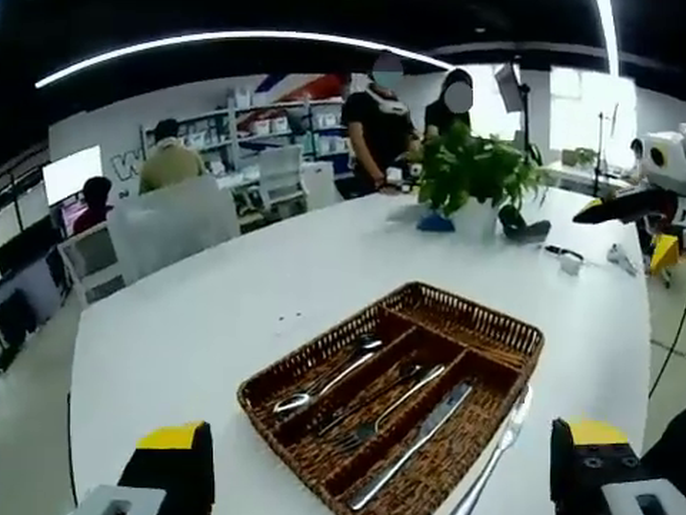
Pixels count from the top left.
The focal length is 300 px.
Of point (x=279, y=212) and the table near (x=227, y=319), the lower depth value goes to the table near (x=227, y=319).
